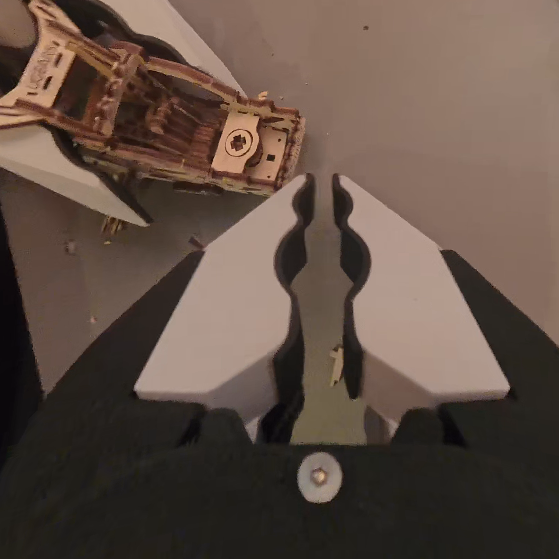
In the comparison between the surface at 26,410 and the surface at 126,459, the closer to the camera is the surface at 126,459.
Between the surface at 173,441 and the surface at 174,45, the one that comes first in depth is the surface at 173,441.
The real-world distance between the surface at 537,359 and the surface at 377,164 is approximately 103 mm.
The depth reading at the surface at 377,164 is 149 mm.
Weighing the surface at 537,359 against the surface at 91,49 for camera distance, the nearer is the surface at 537,359.
